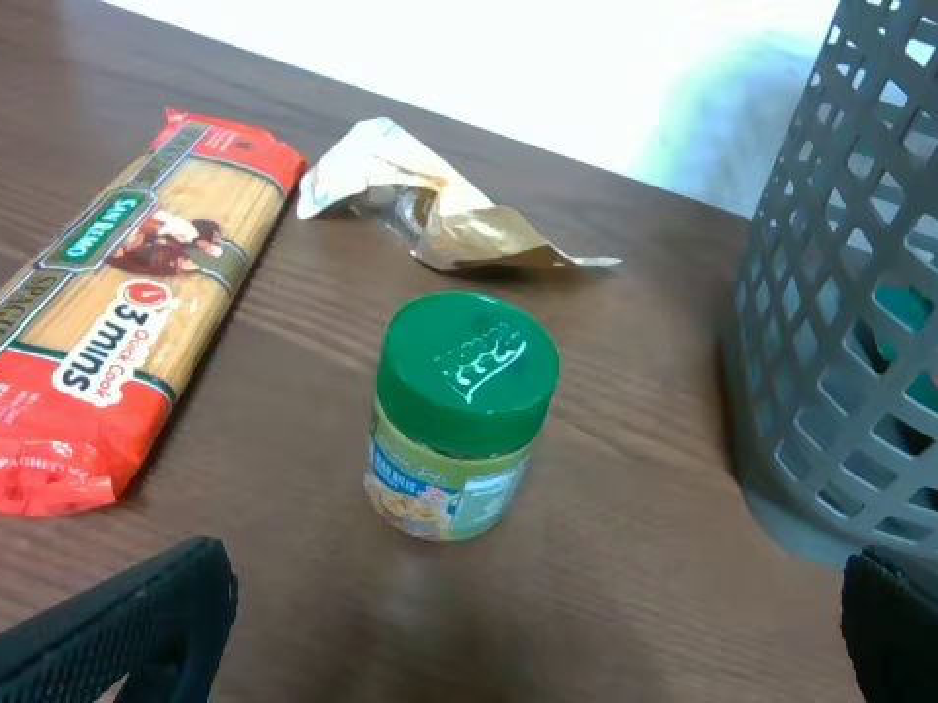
Q: When the pale wrapper and the long red pasta packet @ 45,391 are slid together sideways, which edge of the long red pasta packet @ 45,391 makes contact, left or right?
A: Right.
Q: Should a gripper that must stay clear of the long red pasta packet @ 45,391 avoid moving left from the pale wrapper, as seen by the camera?
A: Yes.
Q: Cutting a taut straight cable from the camera to each object, which object, the pale wrapper or the long red pasta packet @ 45,391, gets the longer cable?
A: The pale wrapper.
